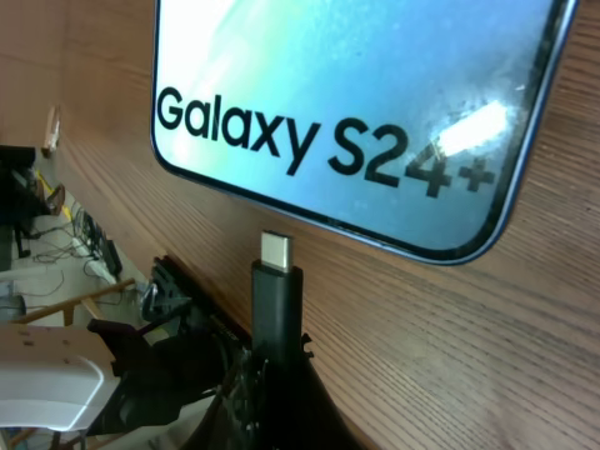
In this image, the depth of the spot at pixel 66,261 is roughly 2660 mm.
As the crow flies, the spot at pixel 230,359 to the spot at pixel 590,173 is 336 mm.
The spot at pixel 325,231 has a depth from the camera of 362 mm.
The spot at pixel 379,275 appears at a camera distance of 329 mm.
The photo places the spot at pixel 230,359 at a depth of 408 mm.
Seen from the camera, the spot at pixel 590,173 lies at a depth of 236 mm.
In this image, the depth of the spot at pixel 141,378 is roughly 313 mm.
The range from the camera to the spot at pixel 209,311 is 446 mm.
